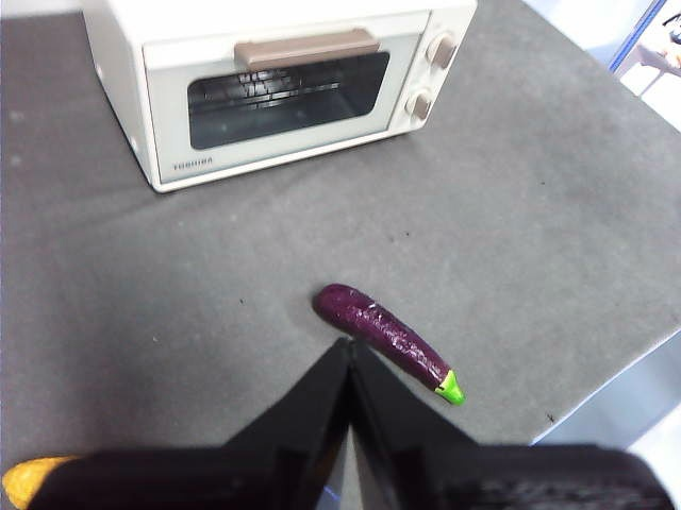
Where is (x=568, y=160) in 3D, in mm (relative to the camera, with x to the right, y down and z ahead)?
(331, -143, 730)

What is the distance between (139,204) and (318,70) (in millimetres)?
236

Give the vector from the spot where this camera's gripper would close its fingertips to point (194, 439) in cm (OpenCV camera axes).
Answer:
(-12.9, 12.3, 27.9)

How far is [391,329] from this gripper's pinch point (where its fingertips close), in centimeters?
34.0

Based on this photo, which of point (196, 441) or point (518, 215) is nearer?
point (196, 441)

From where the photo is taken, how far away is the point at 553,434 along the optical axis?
0.48 m

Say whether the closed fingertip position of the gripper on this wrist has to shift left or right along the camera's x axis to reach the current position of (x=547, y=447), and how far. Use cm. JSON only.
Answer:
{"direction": "right", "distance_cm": 2.2}

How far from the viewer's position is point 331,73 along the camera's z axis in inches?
19.58

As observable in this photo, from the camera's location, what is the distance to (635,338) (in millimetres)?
567

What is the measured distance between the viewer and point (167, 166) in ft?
1.57

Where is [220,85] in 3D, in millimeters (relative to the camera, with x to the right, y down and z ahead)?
(-114, -153, 434)

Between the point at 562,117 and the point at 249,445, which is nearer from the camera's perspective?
the point at 249,445

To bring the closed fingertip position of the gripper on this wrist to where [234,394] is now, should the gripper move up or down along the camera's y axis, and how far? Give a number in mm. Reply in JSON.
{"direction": "down", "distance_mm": 94}

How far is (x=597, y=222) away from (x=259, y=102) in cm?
48.1

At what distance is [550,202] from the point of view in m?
0.67

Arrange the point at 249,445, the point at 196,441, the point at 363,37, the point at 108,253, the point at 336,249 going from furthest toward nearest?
the point at 336,249 → the point at 108,253 → the point at 363,37 → the point at 196,441 → the point at 249,445

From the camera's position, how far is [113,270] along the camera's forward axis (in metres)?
0.47

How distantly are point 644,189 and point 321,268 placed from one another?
53.1cm

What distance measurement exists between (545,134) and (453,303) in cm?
37.6

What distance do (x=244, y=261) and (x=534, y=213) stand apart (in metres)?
0.39

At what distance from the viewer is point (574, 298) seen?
581mm

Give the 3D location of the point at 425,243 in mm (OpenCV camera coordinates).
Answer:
(91, -14, 575)

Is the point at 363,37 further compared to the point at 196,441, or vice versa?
the point at 363,37

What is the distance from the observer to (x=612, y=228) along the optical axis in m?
0.67

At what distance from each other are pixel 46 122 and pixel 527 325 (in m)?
0.59

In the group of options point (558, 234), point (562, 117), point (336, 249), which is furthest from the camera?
point (562, 117)

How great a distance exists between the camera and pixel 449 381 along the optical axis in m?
0.46
